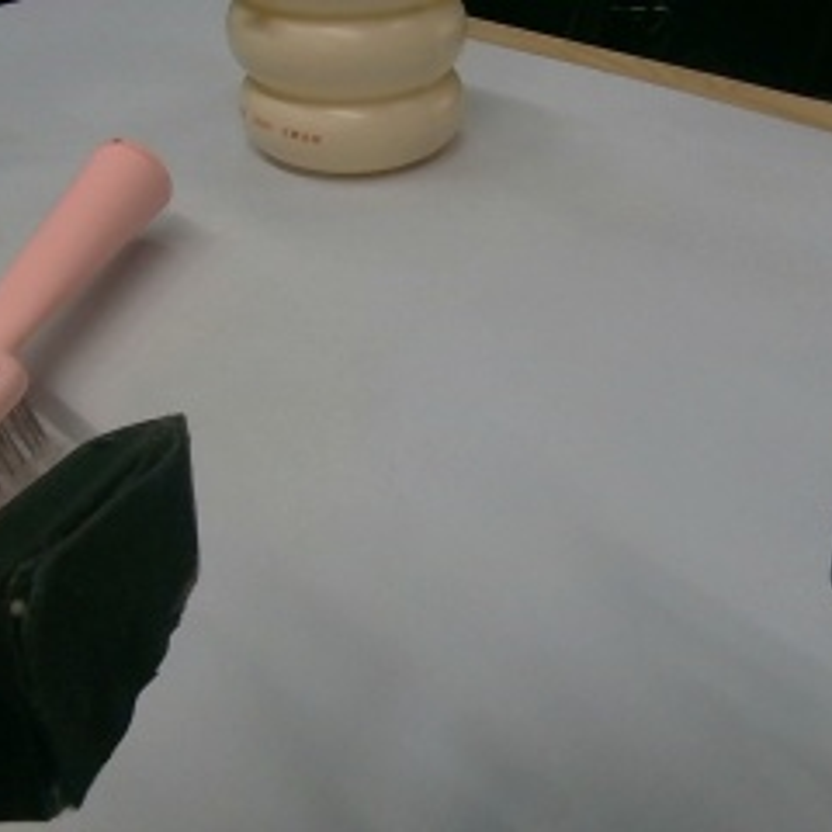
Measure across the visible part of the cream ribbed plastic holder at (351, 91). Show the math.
Actual size ≈ 9.3 cm
Opposite edges: (244, 86), (459, 86)
Apparent size = 459 - 244 = 215 px
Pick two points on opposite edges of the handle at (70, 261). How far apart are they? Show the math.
Actual size ≈ 2.2 cm
Opposite edges: (35, 233), (92, 278)
Apparent size = sqrt((92 - 35)^2 + (278 - 233)^2) = 73 px
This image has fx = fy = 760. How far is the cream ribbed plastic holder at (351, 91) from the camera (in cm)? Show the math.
Distance from the camera = focal length * actual size / apparent size = 760 * 9.3 / 215 = 32.9 cm
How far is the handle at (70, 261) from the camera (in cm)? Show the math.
Distance from the camera = focal length * actual size / apparent size = 760 * 2.2 / 73 = 22.9 cm
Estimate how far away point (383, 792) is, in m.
0.143
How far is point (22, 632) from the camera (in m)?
0.058
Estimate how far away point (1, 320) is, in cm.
21.4
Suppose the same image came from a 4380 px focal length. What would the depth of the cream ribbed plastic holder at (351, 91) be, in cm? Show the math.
Distance from the camera = focal length * actual size / apparent size = 4380 * 9.3 / 215 = 189.5 cm
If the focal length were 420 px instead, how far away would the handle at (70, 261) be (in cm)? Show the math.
Distance from the camera = focal length * actual size / apparent size = 420 * 2.2 / 73 = 12.7 cm
